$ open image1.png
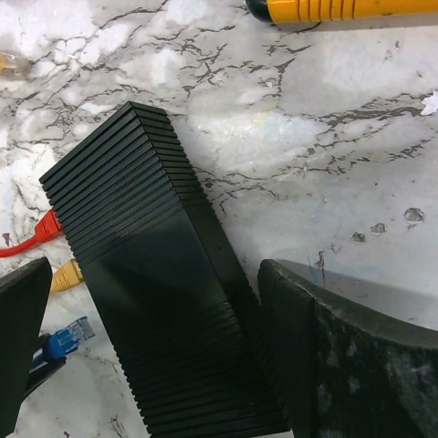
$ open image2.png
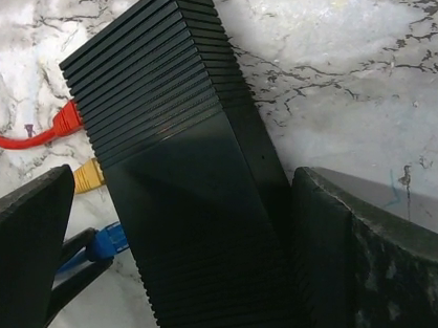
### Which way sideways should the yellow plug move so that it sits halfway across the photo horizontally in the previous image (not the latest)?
right

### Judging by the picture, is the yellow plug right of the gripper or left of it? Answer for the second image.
left

